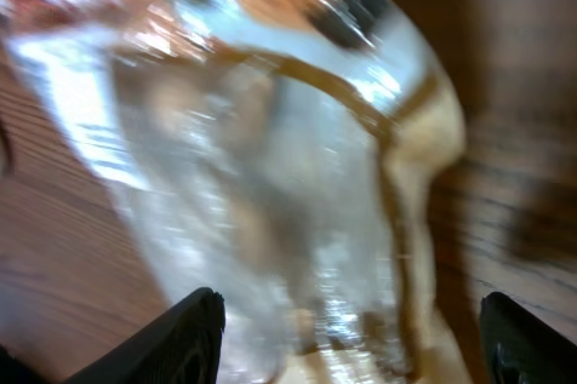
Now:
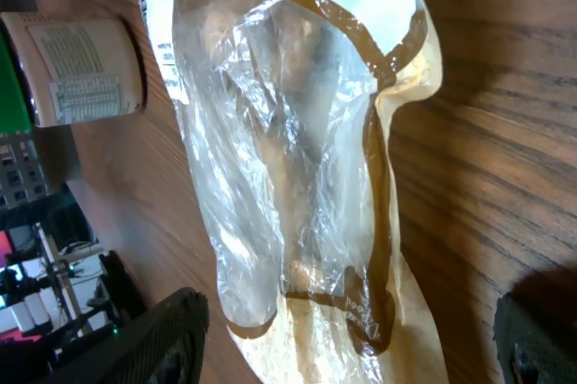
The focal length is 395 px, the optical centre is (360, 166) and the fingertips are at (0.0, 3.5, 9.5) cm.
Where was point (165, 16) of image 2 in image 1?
[87, 92]
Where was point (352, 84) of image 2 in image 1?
[348, 147]
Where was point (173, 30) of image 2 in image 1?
[118, 114]
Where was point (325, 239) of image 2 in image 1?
[333, 290]
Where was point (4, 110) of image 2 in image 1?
out of view
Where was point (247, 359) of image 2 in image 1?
out of view
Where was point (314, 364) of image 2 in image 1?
out of view
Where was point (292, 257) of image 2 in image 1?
[298, 315]
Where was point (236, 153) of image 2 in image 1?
[217, 230]
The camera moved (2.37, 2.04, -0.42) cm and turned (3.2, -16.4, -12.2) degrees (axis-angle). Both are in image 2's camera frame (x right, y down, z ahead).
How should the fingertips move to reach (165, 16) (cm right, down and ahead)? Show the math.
Match in image 1: (87, 92)
Lens distortion: small
Without the rotation = (87, 92) rotated by (-3.2, 16.4, 12.2) degrees = (247, 85)
Shift in x = 247 - 165 = 82 px
Pixels from centre = 247 - 360 = -113 px
Depth = (focal length * move right - pixels from centre * move ahead) / shift = (395 * 2.37 - (-113) * (-0.42)) / 82 = (936.15 - 47.46) / 82 = 888.69 / 82 = 10.8 cm
Right of the camera = (x - centre x) * depth / focal length = (165 - 360) * 10.8 / 395 = -5.3 cm
Down from the camera = (y - centre y) * depth / focal length = (16 - 166) * 10.8 / 395 = -4.1 cm
From the fingertips = (right, down, depth) - fingertips = (-5.3, -4.1, 10.8) - (0.0, 3.5, 9.5) = (-5.3, -7.6, 1.3) cm
Would the fingertips close on that exact spot? no
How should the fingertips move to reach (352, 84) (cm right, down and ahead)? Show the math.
Match in image 1: (348, 147)
Lens distortion: small
Without the rotation = (348, 147) rotated by (-3.2, 16.4, 12.2) degrees = (465, 179)
Shift in x = 465 - 352 = 113 px
Pixels from centre = 465 - 360 = 105 px
Depth = (focal length * move right - pixels from centre * move ahead) / shift = (395 * 2.37 - 105 * (-0.42)) / 113 = (936.15 - (-44.1)) / 113 = 980.25 / 113 = 8.7 cm
Right of the camera = (x - centre x) * depth / focal length = (352 - 360) * 8.7 / 395 = -0.2 cm
Down from the camera = (y - centre y) * depth / focal length = (84 - 166) * 8.7 / 395 = -1.8 cm
From the fingertips = (right, down, depth) - fingertips = (-0.2, -1.8, 8.7) - (0.0, 3.5, 9.5) = (-0.2, -5.3, -0.8) cm
Would the fingertips close on that exact spot? no
